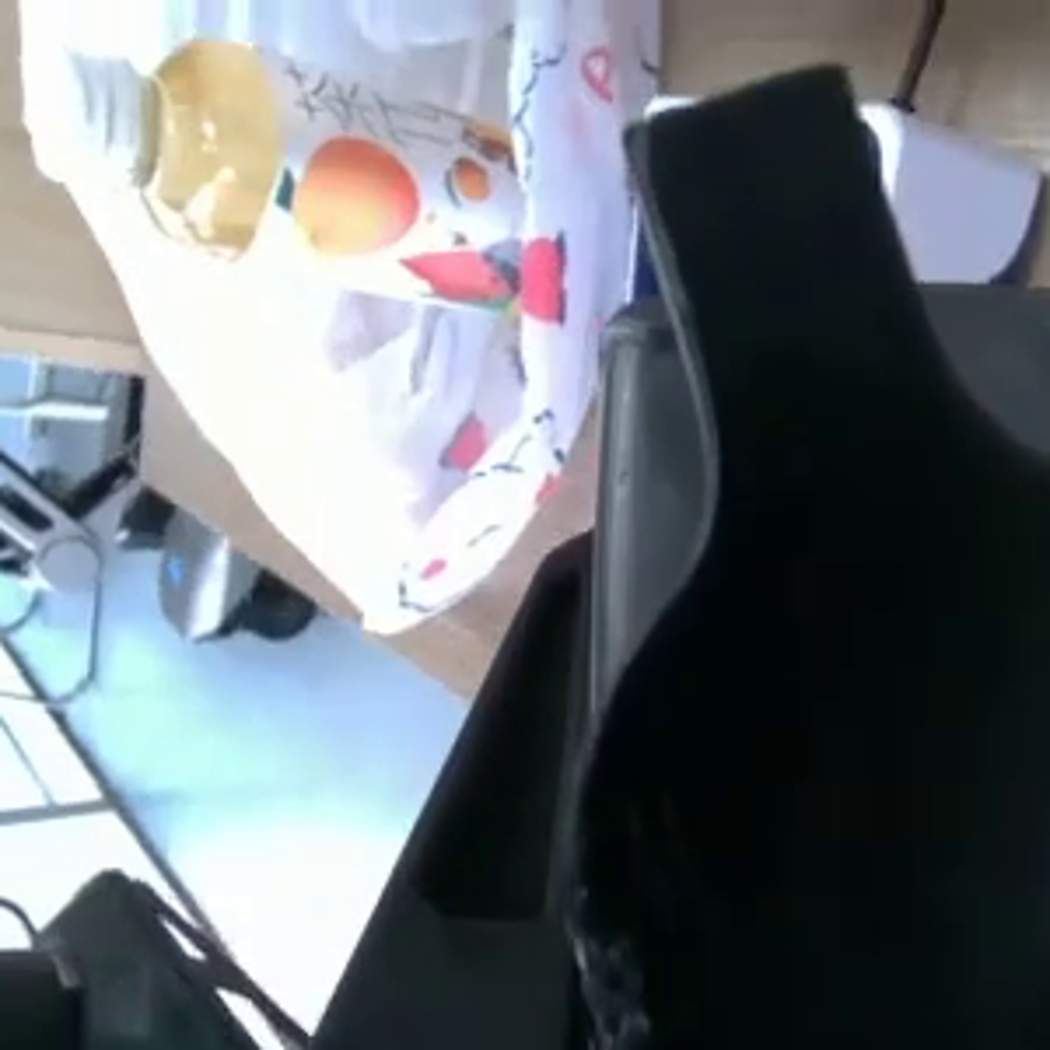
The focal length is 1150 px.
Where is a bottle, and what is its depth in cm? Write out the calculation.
Position in the image: (267, 155)
Edge pixels: (278, 245), (321, 72)
Apparent size = sqrt((321 - 278)^2 + (245 - 72)^2) = 178 px
Actual size: about 5.8 cm
Distance from the camera = focal length * actual size / apparent size = 1150 * 5.8 / 178 = 37.5 cm
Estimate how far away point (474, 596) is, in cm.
49.0
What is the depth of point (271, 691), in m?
2.090
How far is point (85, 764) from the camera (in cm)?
277.9
